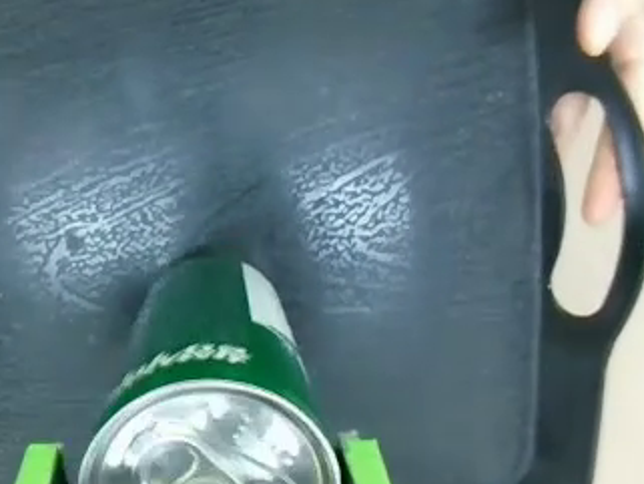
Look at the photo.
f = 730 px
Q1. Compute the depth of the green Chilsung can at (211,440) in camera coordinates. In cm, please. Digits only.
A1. 11.4

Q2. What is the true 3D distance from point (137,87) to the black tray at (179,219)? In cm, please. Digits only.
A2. 5.4

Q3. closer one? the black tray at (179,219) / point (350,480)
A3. point (350,480)

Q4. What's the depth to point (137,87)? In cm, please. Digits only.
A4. 26.7

